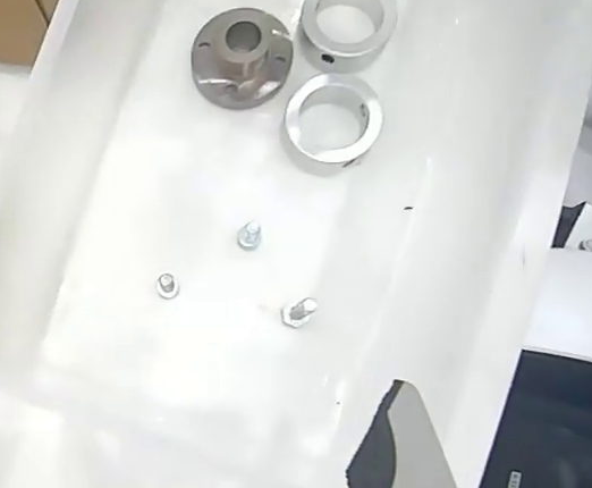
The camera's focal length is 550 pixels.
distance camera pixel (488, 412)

Approximately 234 mm.

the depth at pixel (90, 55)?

I'd estimate 329 mm.

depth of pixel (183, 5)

Somewhere near 346 mm.

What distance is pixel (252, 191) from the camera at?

Roughly 324 mm.

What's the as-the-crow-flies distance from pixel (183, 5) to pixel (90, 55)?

It comes to 62 mm.

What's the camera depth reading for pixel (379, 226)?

Close to 329 mm.

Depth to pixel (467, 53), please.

Around 359 mm.

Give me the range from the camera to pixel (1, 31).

288 mm.

